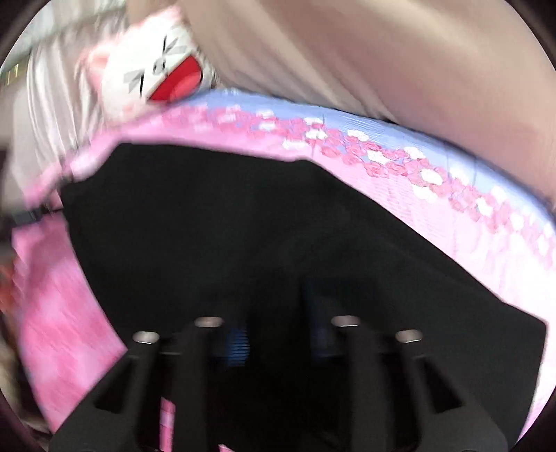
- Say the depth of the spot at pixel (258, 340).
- 12.0 centimetres
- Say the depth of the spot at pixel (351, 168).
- 25.4 centimetres
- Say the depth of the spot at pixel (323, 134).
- 32.0 centimetres
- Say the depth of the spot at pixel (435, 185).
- 23.1 centimetres
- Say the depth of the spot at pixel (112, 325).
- 11.8 centimetres
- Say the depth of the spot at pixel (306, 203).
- 19.2 centimetres
